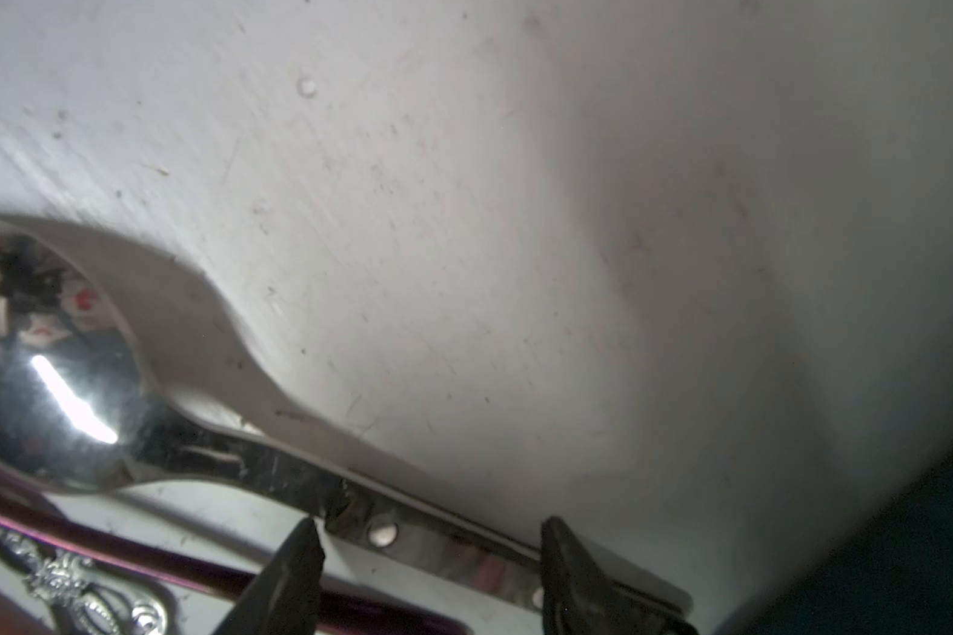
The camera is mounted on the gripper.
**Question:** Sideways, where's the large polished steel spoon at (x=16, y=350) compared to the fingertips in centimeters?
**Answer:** left: 8.3

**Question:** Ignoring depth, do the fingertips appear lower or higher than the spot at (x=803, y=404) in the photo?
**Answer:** lower

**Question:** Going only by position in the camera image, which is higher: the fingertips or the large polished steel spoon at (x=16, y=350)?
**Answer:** the large polished steel spoon at (x=16, y=350)

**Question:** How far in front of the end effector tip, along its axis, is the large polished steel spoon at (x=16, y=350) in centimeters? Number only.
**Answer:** 0.7

